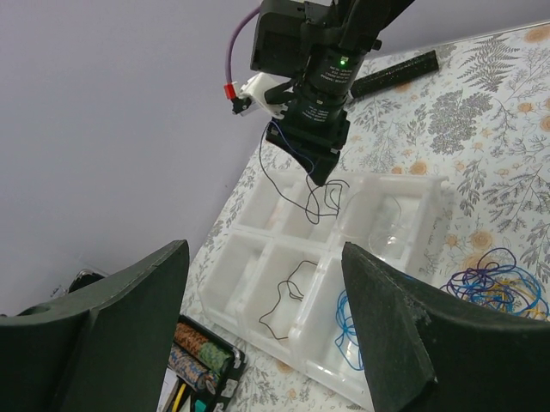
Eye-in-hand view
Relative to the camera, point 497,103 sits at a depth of 0.579 meters.
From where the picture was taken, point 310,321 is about 0.489 meters away.
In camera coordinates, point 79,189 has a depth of 0.662 meters.
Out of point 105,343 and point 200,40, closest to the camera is point 105,343.
